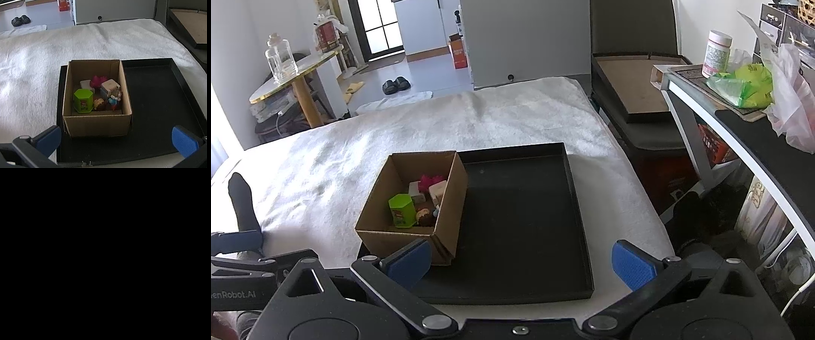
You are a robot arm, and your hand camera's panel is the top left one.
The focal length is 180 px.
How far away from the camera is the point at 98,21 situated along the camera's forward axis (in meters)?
1.752

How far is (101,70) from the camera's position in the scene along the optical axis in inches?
19.45

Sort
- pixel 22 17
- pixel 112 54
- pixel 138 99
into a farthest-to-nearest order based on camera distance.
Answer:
pixel 22 17 > pixel 112 54 > pixel 138 99

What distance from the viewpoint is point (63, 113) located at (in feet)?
1.155

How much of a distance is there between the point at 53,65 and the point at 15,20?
5.519ft

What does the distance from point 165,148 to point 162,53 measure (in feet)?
1.343

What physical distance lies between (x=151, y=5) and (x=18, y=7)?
2035mm

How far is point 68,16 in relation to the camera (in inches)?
78.92

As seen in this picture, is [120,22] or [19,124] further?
[120,22]

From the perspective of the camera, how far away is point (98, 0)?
5.242 feet

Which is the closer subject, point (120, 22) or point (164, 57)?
point (164, 57)

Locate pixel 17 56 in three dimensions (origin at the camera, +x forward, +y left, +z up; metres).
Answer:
(0.687, 0.366, 0.116)

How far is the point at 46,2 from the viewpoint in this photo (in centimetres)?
246.3

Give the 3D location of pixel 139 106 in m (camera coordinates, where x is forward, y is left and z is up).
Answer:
(0.479, -0.100, -0.063)

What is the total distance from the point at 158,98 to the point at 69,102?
0.826 ft

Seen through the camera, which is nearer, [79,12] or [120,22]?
[120,22]

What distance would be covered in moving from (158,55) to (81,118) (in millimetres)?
443

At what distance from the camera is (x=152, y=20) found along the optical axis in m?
0.883

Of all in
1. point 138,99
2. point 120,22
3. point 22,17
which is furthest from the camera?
point 22,17

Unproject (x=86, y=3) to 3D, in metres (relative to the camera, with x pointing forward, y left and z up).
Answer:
(1.588, 0.174, 0.780)

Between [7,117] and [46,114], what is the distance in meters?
0.124

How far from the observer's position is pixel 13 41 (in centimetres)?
77.3

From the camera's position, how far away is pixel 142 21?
873 millimetres
